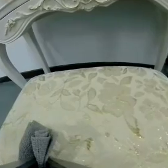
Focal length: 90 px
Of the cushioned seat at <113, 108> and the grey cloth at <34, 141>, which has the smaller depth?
grey cloth
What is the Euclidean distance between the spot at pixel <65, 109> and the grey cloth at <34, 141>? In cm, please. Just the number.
6.8
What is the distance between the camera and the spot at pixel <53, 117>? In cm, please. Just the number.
12.8
